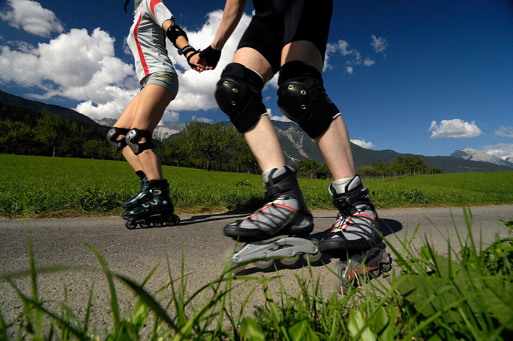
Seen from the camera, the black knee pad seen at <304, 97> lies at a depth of 99.3 cm.
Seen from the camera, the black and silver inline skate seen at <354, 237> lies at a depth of 83.6 cm.
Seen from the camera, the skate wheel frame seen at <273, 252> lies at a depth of 83.5 cm.
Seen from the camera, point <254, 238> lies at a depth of 87.6 cm.
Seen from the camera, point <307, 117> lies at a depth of 99.9 cm.
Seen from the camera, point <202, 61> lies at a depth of 132.4 cm.
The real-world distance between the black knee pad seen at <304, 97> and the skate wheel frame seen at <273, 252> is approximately 52.3 cm.
